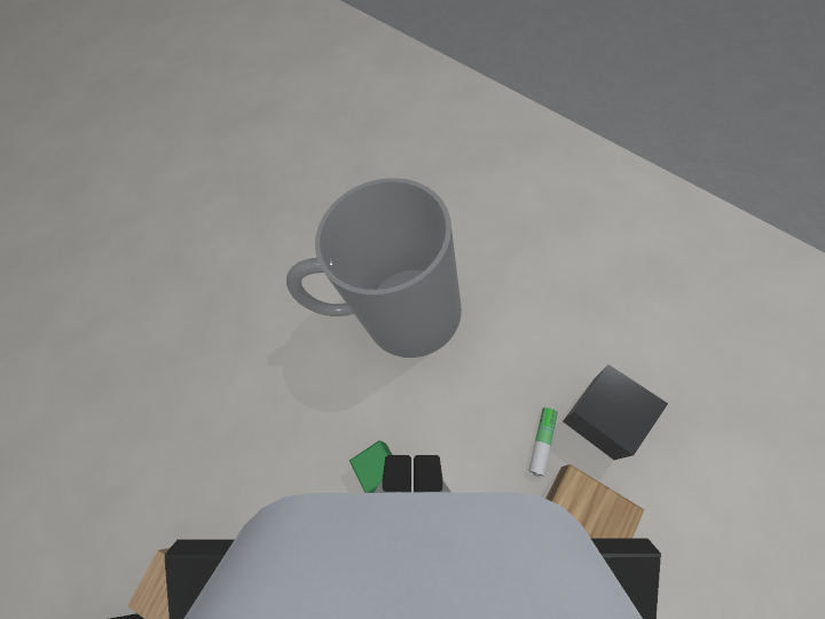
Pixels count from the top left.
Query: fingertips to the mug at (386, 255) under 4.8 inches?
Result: No
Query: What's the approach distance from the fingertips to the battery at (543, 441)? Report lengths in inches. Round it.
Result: ~5 inches
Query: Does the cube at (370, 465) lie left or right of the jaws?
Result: Left
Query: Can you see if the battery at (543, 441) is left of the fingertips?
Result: No
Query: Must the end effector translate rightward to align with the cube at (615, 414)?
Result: Yes
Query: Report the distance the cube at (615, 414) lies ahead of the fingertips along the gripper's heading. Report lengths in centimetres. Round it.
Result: ~10 centimetres
